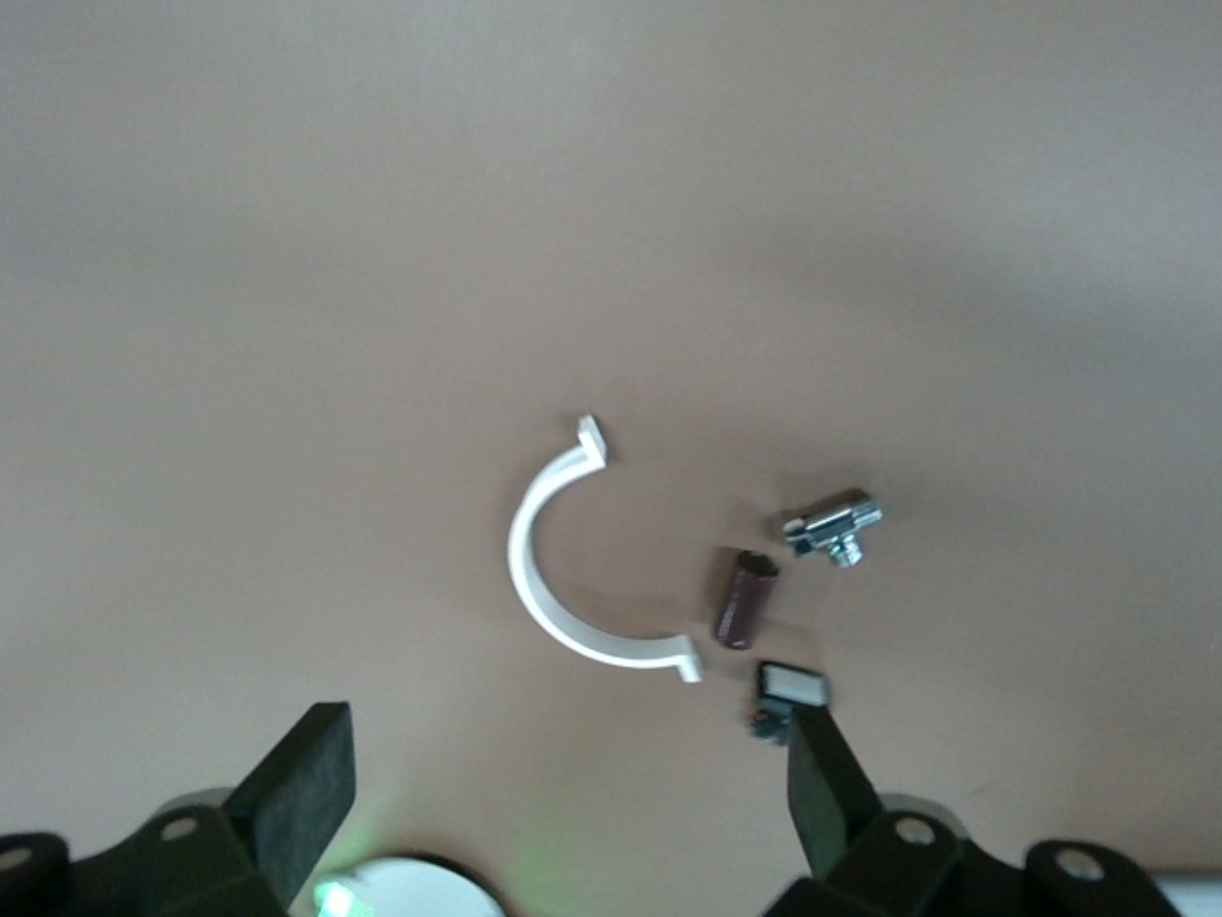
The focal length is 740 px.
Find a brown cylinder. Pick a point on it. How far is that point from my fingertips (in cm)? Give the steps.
Where the fingertips would meet: pixel (570, 746), depth ≈ 16.4 cm
Brown cylinder: pixel (736, 629), depth ≈ 48.6 cm
Ahead = object depth − fingertip depth = 48.6 − 16.4 = 32.2 cm
Right of the fingertips ≈ 8.8 cm
Down from the fingertips ≈ 4.5 cm
Straight-line distance = √(ahead² + right² + down²) = √(32.2² + 8.8² + 4.5²) = 33.7 cm
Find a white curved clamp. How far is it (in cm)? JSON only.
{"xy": [583, 459], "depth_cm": 45.9}
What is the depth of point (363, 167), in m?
0.420
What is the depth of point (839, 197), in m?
0.400
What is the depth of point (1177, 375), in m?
0.418
